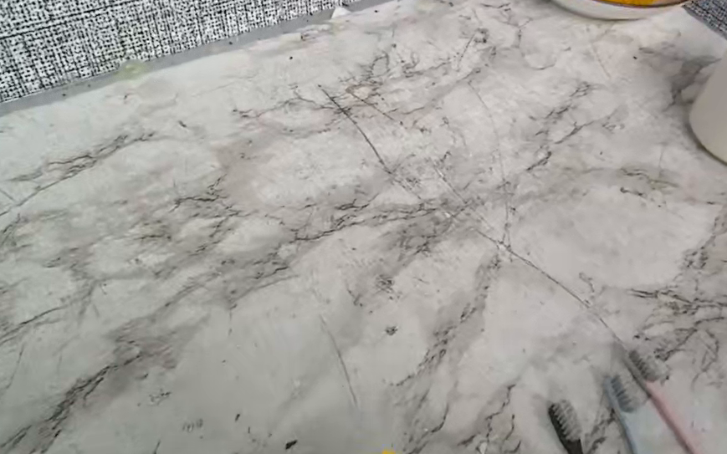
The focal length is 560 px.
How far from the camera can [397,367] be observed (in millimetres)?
324

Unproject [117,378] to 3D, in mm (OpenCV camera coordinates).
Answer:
(-134, 77, 306)

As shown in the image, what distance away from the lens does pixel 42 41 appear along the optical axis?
42.7 cm

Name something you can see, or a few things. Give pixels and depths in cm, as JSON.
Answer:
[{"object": "tabletop", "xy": [135, 246], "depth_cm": 35.2}]

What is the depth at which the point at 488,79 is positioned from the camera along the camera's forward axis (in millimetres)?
473

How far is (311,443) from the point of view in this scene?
297 millimetres

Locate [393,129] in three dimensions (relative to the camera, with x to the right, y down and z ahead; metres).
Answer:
(0.023, -0.071, 0.429)

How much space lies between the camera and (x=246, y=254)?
356mm

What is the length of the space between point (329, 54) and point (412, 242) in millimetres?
190

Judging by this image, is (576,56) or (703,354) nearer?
(703,354)

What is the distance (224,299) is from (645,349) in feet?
0.815

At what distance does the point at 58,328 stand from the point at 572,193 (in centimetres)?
34.5

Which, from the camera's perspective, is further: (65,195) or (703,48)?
(703,48)

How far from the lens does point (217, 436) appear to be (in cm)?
29.4

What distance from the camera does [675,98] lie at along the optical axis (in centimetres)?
48.0

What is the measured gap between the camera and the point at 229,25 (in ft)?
1.650

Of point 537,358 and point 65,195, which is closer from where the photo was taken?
point 537,358

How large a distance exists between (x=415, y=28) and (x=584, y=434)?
343mm
